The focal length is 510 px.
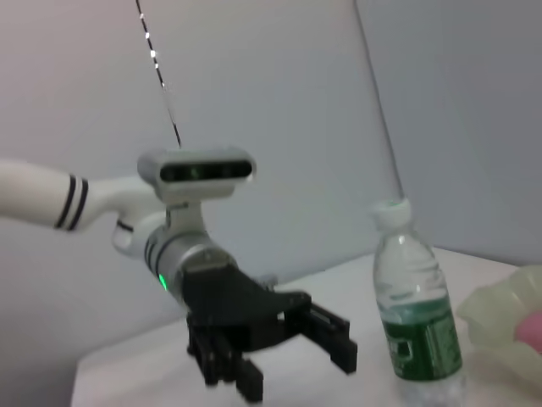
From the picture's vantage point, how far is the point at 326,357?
1.904ft

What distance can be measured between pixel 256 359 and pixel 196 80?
45.4cm

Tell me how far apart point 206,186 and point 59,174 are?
180mm

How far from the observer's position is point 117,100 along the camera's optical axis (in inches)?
31.40

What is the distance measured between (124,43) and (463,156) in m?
0.542

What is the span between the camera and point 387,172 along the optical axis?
3.078ft

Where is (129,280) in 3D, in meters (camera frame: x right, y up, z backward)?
(-0.235, -0.120, -0.818)

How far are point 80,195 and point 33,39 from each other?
1.247 feet

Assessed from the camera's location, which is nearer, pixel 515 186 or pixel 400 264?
pixel 400 264

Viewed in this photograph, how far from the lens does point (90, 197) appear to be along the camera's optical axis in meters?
0.516

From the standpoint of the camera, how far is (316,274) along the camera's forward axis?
89.9 centimetres

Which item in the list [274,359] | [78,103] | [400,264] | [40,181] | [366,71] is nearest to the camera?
[400,264]

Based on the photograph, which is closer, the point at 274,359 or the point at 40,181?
the point at 40,181

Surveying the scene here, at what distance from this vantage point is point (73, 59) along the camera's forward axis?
77.9 centimetres

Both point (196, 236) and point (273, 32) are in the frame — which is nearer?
point (196, 236)

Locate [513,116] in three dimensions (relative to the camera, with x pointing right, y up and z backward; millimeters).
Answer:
(296, 110, -647)

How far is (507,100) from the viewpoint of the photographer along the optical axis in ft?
2.128

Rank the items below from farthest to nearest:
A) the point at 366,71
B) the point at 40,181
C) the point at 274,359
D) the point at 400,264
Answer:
the point at 366,71
the point at 274,359
the point at 40,181
the point at 400,264

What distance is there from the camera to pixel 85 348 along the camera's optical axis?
0.804 meters

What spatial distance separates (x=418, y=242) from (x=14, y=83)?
2.059 ft

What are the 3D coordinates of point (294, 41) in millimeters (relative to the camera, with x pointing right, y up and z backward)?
(29, 275, -870)

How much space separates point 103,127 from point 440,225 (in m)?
0.563

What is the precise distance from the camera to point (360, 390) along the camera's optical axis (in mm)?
495
